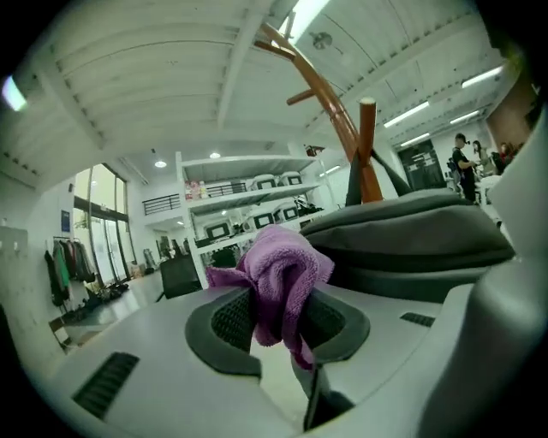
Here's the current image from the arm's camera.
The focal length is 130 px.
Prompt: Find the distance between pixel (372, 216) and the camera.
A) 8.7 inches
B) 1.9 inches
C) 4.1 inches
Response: C

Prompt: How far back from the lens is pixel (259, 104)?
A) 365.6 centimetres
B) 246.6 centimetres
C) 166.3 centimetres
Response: C

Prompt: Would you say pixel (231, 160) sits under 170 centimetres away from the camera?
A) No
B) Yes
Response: B

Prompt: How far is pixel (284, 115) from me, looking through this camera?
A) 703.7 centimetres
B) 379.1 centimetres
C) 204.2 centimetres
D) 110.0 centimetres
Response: C

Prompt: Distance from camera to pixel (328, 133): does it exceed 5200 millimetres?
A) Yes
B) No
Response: B

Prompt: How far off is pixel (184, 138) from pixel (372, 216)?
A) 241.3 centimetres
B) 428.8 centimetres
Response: A

